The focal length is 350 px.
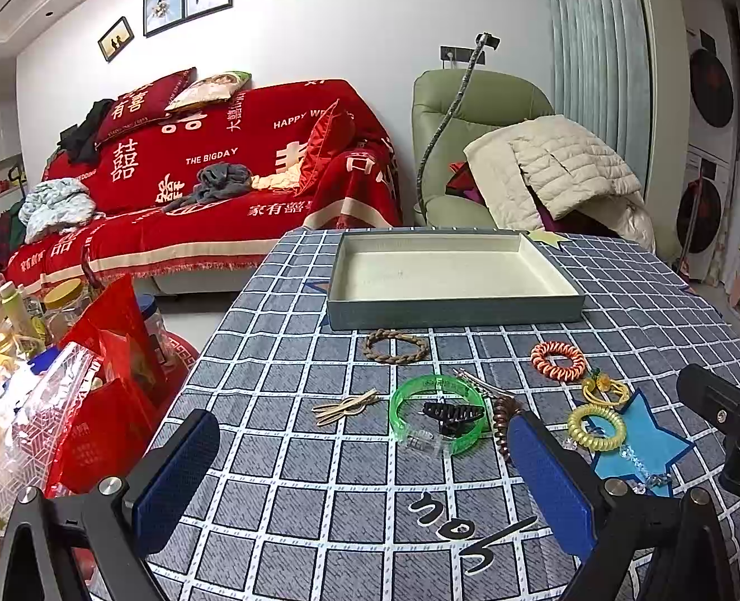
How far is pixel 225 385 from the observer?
0.952 feet

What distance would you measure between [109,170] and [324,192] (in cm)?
161.2

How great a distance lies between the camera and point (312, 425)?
251 millimetres

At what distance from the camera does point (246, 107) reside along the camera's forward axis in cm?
150.3

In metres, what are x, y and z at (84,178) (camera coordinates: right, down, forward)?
(-1.864, -0.831, 1.580)

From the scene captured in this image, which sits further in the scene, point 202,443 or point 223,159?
point 223,159

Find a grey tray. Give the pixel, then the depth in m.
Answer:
[447, 314], 0.347 m

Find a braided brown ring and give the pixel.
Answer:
(394,346)

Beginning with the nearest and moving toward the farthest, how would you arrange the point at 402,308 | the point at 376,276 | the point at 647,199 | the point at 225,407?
the point at 225,407
the point at 402,308
the point at 376,276
the point at 647,199

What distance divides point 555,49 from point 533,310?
6.489ft

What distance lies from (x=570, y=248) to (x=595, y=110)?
1233mm

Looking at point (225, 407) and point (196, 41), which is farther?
point (196, 41)

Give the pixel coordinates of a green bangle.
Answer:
(395,403)

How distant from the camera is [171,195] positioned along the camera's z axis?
1555 mm

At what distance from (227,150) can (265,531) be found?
178.0 centimetres

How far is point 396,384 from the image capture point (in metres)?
0.288

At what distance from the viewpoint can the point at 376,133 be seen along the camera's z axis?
159.4 cm

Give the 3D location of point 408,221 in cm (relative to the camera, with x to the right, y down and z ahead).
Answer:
(20.2, -42.1, 179.3)

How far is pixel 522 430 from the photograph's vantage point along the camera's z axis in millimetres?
95

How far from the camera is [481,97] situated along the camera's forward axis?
1273 mm

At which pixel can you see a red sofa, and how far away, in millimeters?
(224, 177), 1345 millimeters

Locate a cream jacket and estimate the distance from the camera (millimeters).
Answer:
[554,171], 746 millimeters
